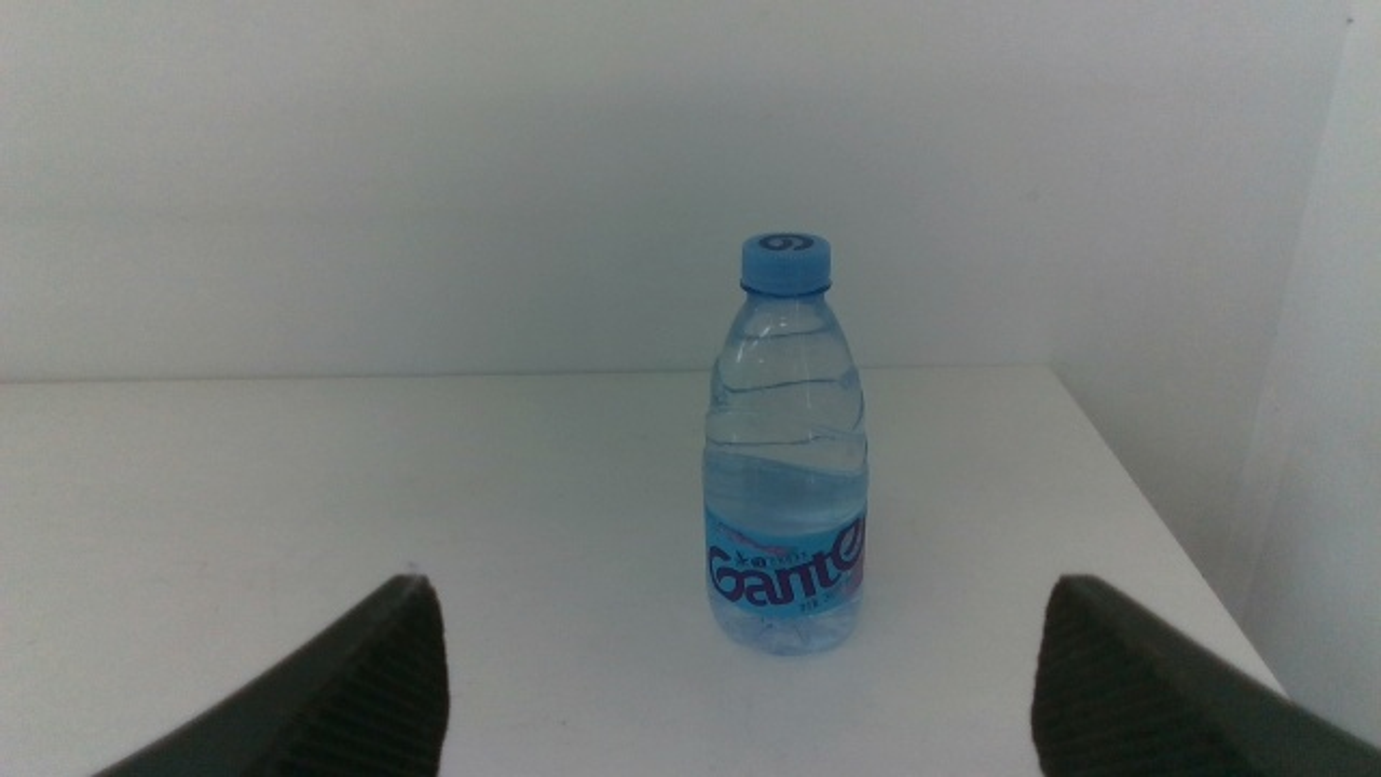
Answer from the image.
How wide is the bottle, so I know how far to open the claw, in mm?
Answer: 61 mm.
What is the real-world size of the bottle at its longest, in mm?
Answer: 163 mm.
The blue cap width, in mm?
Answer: 30 mm.
